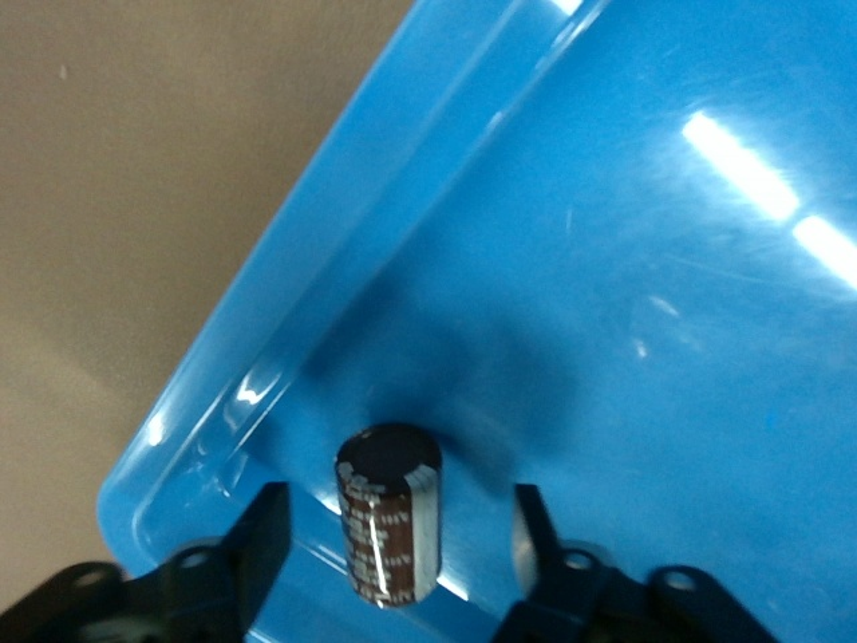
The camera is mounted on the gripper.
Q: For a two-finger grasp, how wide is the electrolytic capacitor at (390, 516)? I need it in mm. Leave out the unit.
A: 27
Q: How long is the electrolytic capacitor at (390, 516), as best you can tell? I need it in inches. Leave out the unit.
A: 2.1
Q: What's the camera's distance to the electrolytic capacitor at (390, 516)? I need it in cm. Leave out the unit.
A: 13.6
